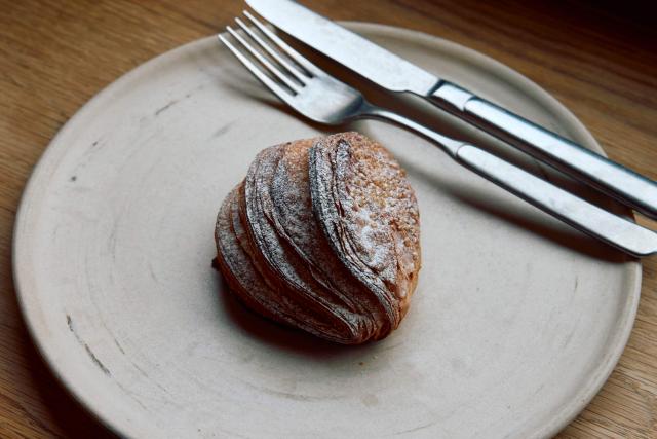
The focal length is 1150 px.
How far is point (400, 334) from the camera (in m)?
0.441
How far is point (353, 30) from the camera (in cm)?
53.1
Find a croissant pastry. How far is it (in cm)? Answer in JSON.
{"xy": [323, 238], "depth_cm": 42.4}
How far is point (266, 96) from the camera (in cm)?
51.8
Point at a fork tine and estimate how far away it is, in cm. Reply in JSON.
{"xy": [285, 47], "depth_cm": 52.3}
